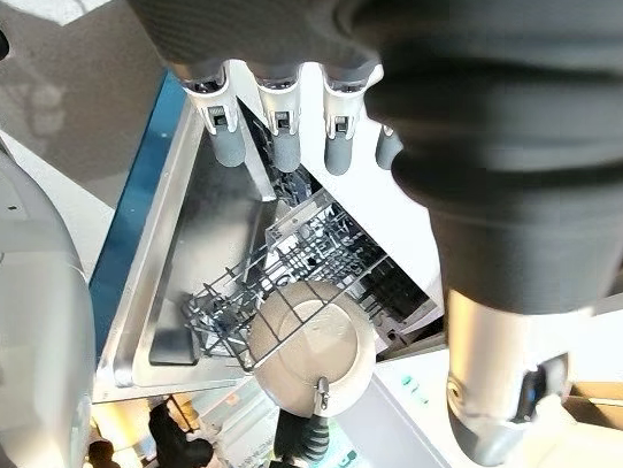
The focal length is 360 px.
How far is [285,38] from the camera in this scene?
0.257ft

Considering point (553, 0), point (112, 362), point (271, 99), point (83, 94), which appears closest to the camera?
point (553, 0)

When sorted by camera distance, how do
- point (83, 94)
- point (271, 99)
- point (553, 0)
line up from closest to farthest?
point (553, 0)
point (271, 99)
point (83, 94)

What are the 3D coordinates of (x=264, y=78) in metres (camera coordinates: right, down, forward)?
(-0.015, -0.048, 0.112)

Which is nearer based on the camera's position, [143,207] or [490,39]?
[490,39]

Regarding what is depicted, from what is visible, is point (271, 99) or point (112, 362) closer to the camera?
point (271, 99)

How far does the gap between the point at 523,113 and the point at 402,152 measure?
2.2 centimetres

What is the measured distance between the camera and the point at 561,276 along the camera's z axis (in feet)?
0.21

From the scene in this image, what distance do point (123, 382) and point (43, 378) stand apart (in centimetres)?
22.5

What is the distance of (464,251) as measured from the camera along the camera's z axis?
70 mm

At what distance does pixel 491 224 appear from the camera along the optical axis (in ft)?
0.21

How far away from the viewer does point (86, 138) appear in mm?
719

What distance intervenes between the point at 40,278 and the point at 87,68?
53.4 centimetres

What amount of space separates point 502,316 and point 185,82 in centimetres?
10.8

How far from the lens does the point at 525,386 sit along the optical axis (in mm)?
90

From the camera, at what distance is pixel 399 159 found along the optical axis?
0.240 ft

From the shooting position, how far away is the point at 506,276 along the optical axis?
68mm

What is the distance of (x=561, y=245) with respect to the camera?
0.199ft

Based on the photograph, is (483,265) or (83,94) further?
(83,94)

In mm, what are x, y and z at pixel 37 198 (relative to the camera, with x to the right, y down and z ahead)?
(-239, -31, 312)

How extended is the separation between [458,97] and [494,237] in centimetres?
2.5

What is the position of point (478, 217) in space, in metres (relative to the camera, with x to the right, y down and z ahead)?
(0.029, -0.003, 0.063)

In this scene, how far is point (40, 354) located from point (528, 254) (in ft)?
0.81
